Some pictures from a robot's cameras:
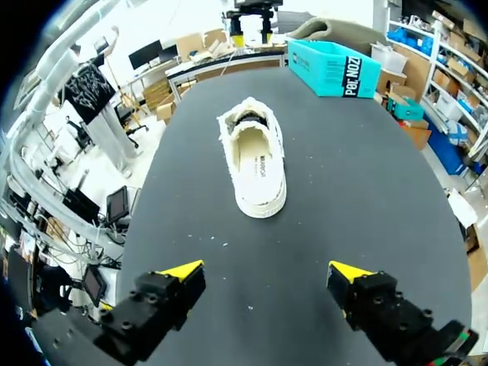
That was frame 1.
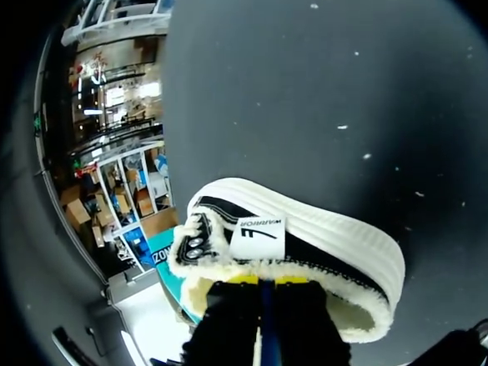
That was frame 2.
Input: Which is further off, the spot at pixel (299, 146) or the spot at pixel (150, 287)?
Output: the spot at pixel (150, 287)
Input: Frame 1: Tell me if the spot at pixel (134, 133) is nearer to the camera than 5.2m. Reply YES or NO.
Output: YES
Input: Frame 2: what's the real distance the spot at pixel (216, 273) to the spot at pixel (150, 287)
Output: roughly 3.986m
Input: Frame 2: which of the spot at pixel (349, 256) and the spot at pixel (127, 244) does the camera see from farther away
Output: the spot at pixel (127, 244)
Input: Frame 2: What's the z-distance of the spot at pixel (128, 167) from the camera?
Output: roughly 2.136m
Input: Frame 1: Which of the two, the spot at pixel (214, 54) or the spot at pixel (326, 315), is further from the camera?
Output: the spot at pixel (214, 54)
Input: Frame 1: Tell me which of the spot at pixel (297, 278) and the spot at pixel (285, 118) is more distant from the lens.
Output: the spot at pixel (285, 118)
